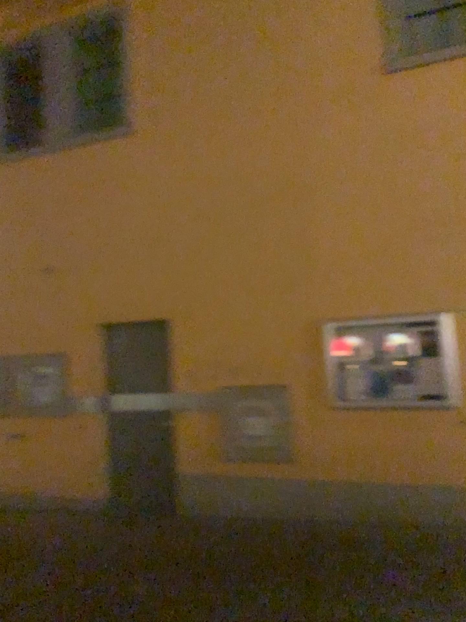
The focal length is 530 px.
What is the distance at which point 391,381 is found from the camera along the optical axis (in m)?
4.63

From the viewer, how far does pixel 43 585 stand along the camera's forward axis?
3859 millimetres

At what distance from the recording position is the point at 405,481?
453cm

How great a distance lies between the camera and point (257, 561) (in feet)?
13.2

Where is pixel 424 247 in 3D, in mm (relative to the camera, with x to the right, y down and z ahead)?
(1691, -494, 4609)

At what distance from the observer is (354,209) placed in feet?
15.9

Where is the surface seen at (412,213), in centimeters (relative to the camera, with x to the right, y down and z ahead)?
(160, -80, 466)

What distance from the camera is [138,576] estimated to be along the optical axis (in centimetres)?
393

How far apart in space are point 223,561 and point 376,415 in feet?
5.83

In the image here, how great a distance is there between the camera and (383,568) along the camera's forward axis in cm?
369

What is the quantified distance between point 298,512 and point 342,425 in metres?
0.92

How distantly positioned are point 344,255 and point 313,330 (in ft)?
2.48

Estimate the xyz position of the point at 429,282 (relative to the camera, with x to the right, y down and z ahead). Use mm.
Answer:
(1728, -195, 4594)

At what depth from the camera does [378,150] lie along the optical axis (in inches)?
190

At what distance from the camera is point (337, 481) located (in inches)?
188

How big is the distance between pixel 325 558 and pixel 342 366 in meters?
1.61
